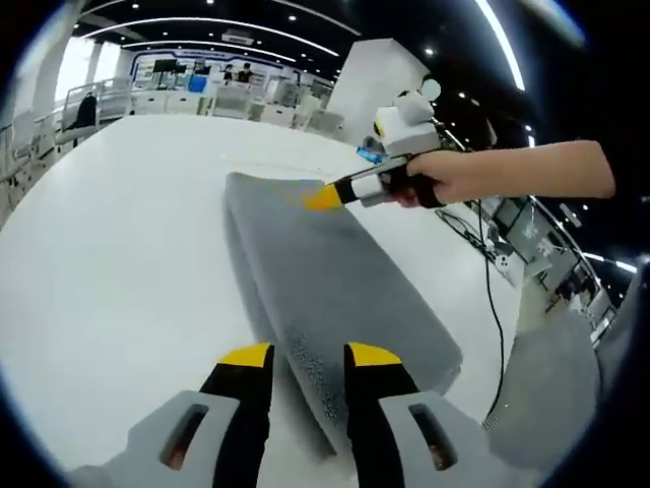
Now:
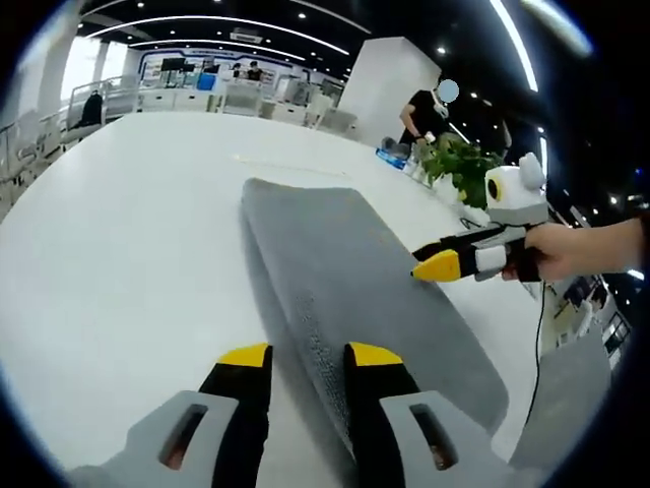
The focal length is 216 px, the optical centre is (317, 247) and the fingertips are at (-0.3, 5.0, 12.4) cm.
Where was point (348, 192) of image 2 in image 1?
[316, 183]
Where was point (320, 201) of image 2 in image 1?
[289, 190]
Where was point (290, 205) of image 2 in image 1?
[268, 198]
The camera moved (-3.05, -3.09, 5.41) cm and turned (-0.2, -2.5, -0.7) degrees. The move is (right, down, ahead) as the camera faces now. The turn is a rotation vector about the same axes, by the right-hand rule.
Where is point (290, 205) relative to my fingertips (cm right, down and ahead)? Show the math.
Same point in image 1: (268, 198)
Lens distortion: too large to triangulate
Depth by eye ~ 22.1 cm
Right of the camera = (x - centre x) * depth / focal length = (290 - 317) * 22.1 / 216 = -2.8 cm
Down from the camera = (y - centre y) * depth / focal length = (205 - 247) * 22.1 / 216 = -4.3 cm
From the fingertips = (right, down, depth) - fingertips = (-2.8, -4.3, 22.1) - (-0.3, 5.0, 12.4) = (-2.5, -9.3, 9.7) cm
Between the fingers? no
